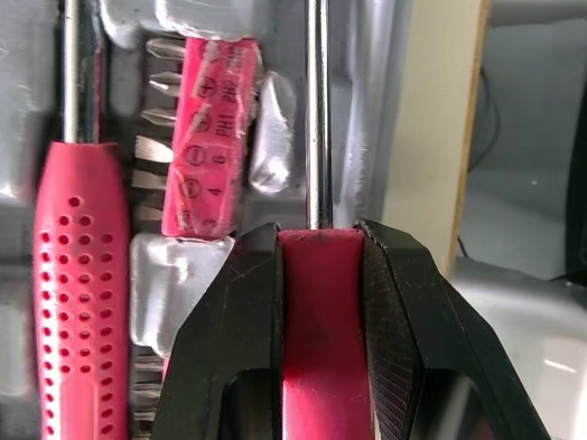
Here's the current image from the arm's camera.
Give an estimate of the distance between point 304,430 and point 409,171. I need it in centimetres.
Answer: Approx. 7.6 cm
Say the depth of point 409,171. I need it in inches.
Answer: Approx. 5.1 in
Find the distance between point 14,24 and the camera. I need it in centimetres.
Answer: Approx. 9.4 cm
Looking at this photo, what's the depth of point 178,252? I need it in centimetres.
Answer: Approx. 11.0 cm
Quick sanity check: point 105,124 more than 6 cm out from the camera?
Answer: Yes
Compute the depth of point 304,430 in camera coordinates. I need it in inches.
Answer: Approx. 3.4 in
